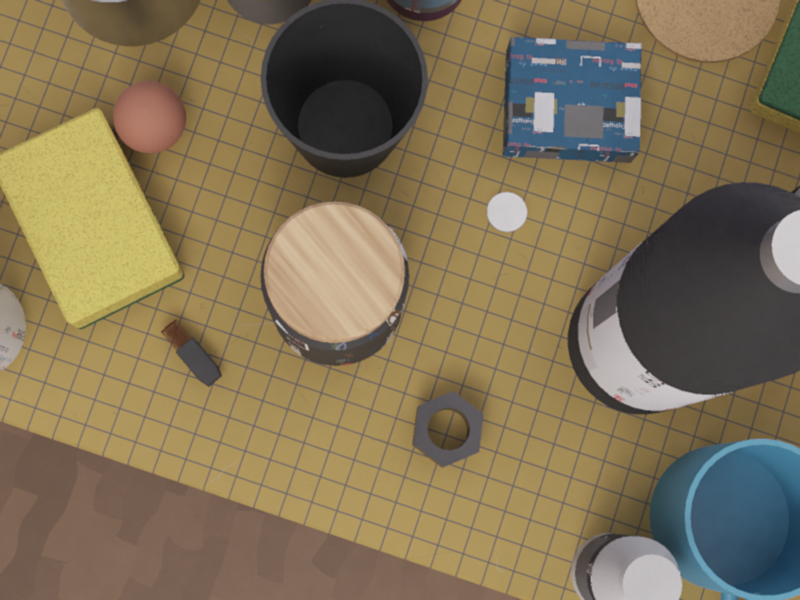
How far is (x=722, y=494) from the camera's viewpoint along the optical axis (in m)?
0.808

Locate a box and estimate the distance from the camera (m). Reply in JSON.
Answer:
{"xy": [572, 100], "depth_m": 0.815}

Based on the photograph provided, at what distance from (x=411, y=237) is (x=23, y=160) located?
0.764 ft

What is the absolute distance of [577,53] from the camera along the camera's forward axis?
820mm

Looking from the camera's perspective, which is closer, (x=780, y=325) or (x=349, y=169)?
(x=780, y=325)

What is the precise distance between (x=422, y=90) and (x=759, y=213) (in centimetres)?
24.0

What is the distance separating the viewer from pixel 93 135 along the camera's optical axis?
0.799 metres

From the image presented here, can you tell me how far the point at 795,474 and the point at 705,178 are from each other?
19.0 cm

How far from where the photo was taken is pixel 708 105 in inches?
33.33

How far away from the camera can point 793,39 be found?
82.8 cm

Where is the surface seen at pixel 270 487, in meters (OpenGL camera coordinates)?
(-0.076, -0.110, -0.803)

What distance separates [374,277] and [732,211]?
0.209 metres

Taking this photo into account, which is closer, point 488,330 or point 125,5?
point 125,5

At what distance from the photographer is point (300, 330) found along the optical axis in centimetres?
70.6

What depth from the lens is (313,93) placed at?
2.738ft

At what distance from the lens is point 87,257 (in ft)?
2.586

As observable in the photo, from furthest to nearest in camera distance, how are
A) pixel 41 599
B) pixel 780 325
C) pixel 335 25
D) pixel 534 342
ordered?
pixel 41 599 > pixel 534 342 > pixel 335 25 > pixel 780 325

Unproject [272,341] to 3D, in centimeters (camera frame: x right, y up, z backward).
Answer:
(-7.6, -2.5, -81.6)

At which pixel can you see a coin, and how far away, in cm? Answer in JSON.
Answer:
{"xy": [506, 212], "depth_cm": 83.0}
